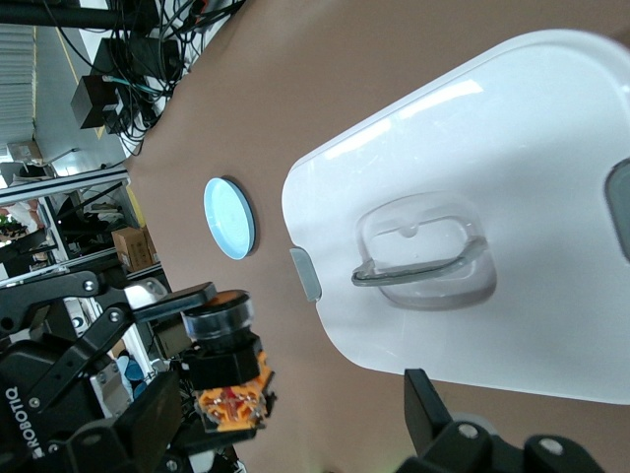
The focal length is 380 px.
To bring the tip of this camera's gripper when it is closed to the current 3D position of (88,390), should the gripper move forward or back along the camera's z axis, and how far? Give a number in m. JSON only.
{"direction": "forward", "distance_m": 0.074}

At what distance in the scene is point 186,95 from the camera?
2.751 ft

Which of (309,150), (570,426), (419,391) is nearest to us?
(419,391)

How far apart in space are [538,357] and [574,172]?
0.438 feet

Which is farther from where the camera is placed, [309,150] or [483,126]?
[309,150]

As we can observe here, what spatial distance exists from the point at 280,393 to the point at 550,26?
35.52 inches

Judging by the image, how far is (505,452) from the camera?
0.331ft

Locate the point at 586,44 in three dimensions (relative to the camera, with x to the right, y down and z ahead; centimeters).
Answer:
(14.1, -10.2, 19.8)

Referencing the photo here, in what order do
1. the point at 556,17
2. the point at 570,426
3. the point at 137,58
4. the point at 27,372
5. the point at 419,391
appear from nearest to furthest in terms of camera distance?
the point at 419,391
the point at 27,372
the point at 556,17
the point at 570,426
the point at 137,58

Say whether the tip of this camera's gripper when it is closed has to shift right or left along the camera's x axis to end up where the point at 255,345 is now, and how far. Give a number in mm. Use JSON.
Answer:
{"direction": "left", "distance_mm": 27}

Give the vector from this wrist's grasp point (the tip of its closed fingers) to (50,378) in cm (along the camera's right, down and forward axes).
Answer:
(-15.3, 2.7, 6.8)

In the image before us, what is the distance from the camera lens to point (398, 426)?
0.65 m

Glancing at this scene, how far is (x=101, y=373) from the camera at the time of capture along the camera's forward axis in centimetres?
24.3

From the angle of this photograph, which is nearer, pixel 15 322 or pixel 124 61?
pixel 15 322

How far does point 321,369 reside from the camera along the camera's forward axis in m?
0.78

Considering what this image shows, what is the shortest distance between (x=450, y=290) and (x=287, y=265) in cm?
46.7

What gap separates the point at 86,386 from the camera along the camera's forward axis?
237 millimetres

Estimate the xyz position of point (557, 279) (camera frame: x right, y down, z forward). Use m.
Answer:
(0.156, 0.027, 0.245)

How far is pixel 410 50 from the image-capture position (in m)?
0.43

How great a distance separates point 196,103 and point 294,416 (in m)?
0.77

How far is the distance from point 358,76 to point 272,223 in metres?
0.34

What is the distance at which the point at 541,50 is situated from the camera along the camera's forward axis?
211mm

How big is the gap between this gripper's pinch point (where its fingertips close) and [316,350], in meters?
0.62

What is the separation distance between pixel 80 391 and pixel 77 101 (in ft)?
3.87

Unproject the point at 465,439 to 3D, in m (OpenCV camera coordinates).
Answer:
(0.039, 0.053, 0.100)

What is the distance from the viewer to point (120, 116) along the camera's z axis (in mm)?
1093

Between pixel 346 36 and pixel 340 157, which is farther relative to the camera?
pixel 346 36
